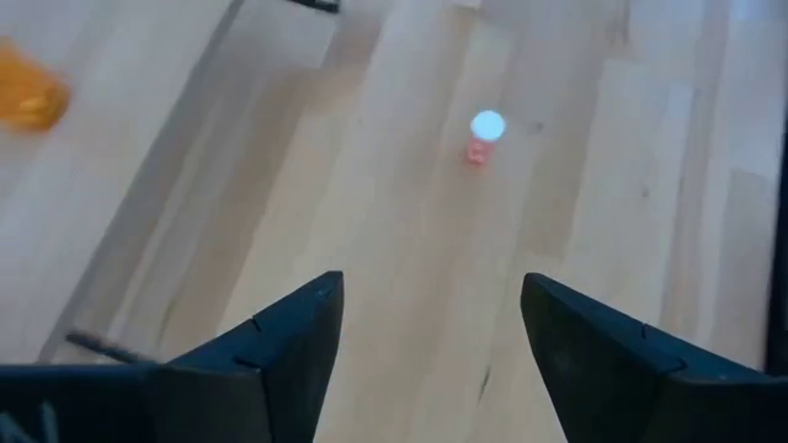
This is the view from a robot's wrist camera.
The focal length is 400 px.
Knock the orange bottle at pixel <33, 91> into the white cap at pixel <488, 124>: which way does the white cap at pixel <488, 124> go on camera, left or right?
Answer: Right
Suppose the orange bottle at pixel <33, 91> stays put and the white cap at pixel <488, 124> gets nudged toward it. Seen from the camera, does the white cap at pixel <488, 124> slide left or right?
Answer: Left
